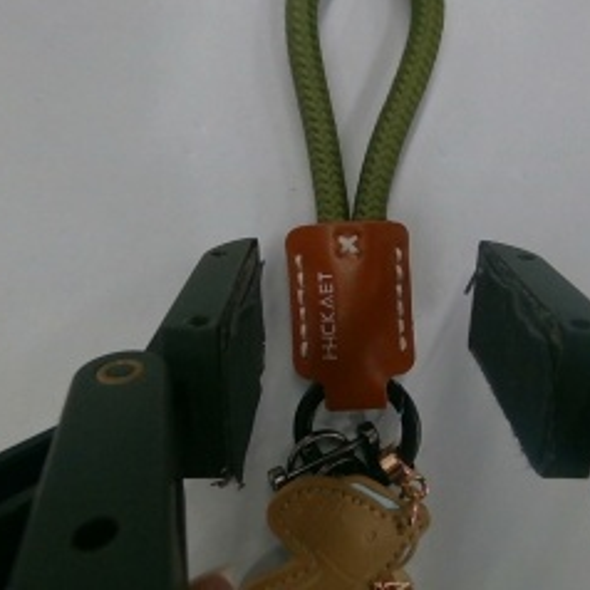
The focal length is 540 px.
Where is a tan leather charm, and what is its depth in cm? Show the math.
Location: (348, 531)
Edge pixels: (273, 532), (422, 532)
Size in the image = 422 - 273 = 149 px
Real size ≈ 3.2 cm
Depth = focal length · real size / size in the image = 540 · 3.2 / 149 = 11.6 cm
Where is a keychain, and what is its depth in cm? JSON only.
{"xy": [350, 308], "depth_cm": 11.0}
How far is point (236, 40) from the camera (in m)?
0.115
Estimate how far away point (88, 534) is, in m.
0.051
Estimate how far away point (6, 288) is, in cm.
11.3
